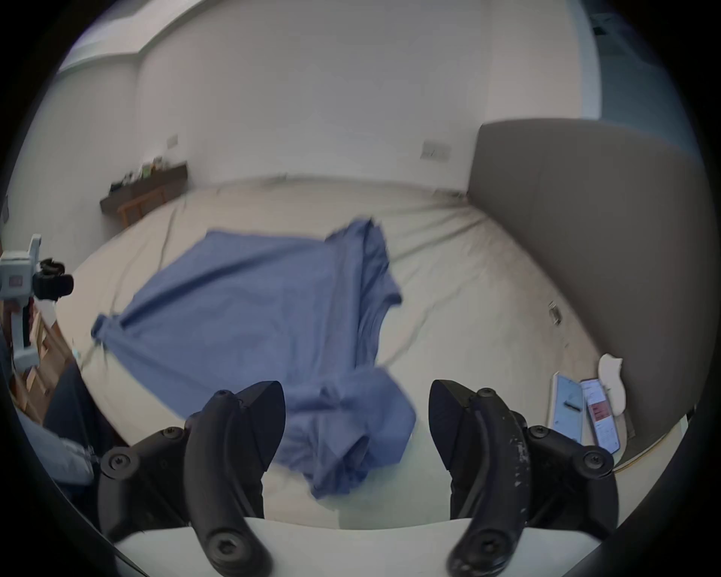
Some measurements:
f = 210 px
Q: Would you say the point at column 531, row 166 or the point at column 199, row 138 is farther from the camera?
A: The more distant is the point at column 199, row 138.
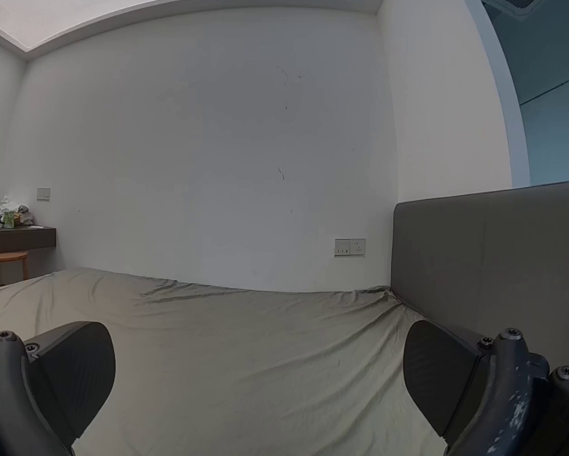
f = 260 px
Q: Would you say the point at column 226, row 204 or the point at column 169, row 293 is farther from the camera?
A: The more distant is the point at column 226, row 204.
